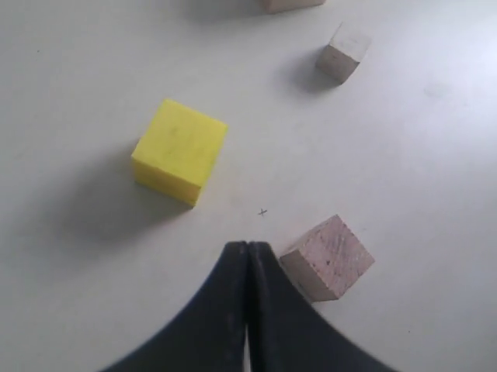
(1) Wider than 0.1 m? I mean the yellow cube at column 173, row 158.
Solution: no
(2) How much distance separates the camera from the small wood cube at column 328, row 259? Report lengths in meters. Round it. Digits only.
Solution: 0.31
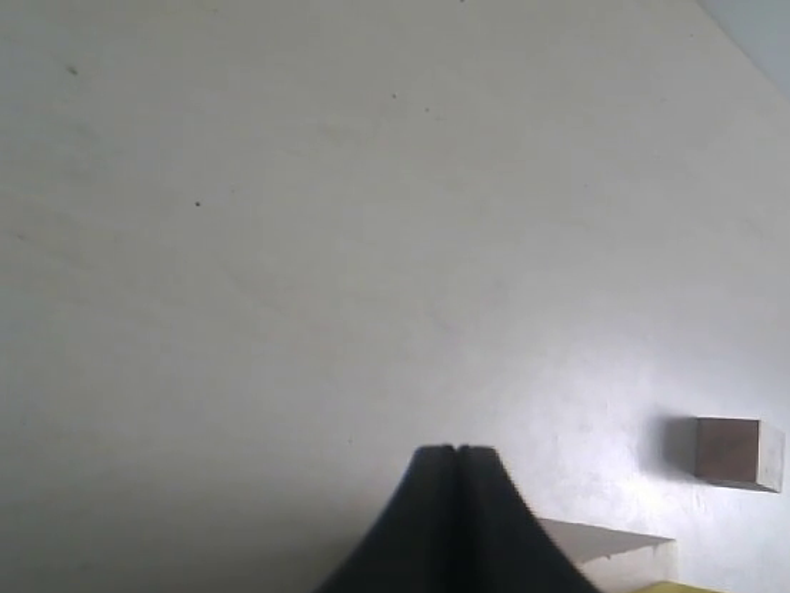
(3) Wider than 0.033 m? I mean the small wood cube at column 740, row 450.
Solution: yes
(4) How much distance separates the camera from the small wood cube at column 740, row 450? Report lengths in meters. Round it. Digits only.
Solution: 0.44
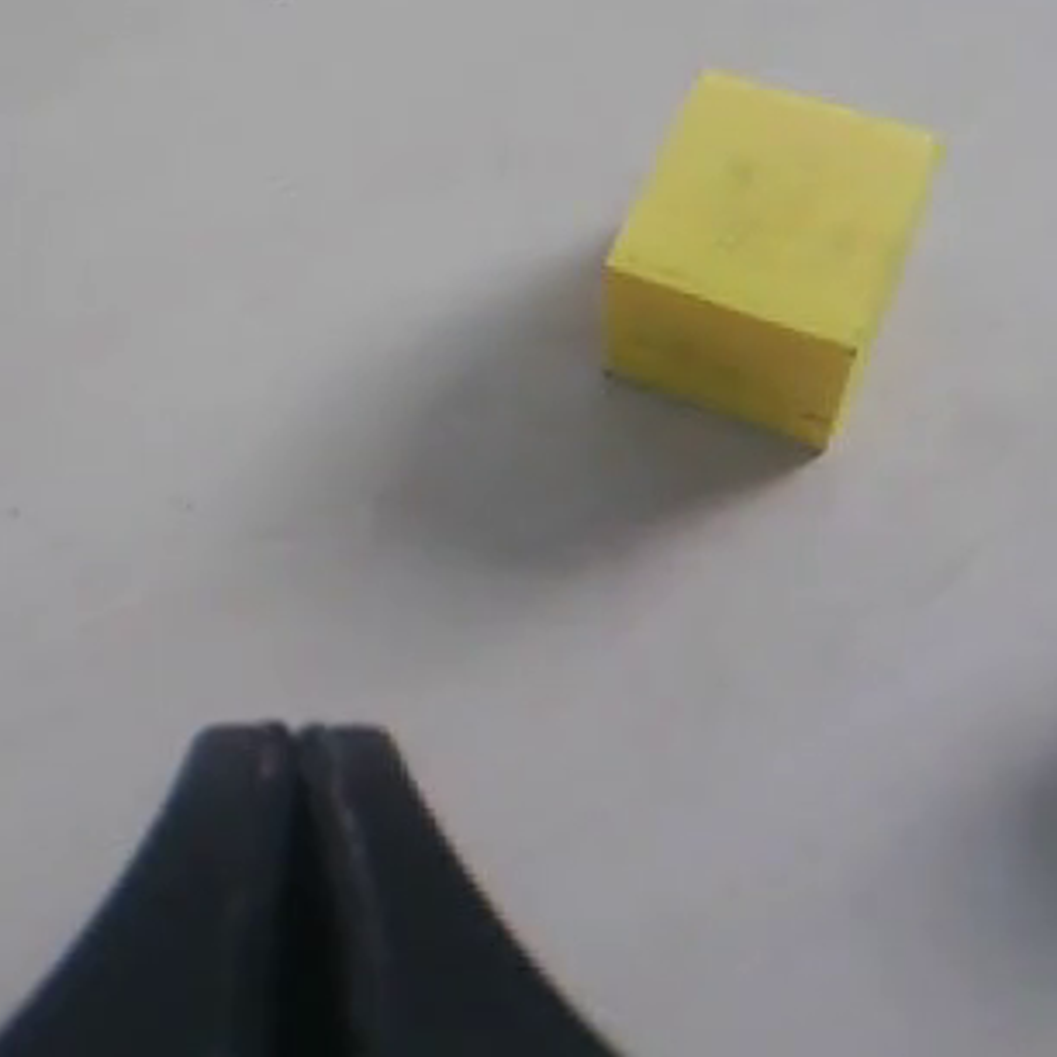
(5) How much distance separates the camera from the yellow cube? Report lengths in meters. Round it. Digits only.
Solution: 0.39
